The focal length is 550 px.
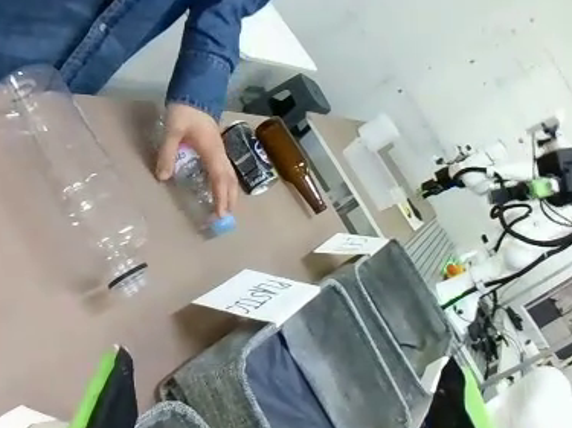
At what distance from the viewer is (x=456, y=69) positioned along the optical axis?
3.318 metres

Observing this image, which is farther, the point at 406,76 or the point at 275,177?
the point at 406,76

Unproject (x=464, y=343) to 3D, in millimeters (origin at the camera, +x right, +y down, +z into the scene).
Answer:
(669, 475, 1951)

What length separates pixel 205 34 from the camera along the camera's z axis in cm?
69.7

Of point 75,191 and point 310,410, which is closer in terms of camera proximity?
point 75,191

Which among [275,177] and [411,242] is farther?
[411,242]

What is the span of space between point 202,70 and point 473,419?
2.122ft

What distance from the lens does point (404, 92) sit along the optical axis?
349.4 centimetres

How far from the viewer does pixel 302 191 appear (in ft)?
3.317

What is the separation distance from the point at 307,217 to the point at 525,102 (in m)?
2.665

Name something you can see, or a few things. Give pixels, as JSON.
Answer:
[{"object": "dark black-blue can", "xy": [247, 156]}]

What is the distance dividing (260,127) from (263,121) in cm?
1.8

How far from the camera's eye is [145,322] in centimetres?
52.5

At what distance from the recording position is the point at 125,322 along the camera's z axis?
50.2 centimetres

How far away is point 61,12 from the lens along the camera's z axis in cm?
55.2

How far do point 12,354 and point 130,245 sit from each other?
193 mm

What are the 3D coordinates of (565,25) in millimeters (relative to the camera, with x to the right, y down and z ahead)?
(1717, -1160, 2963)

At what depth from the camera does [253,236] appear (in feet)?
2.617
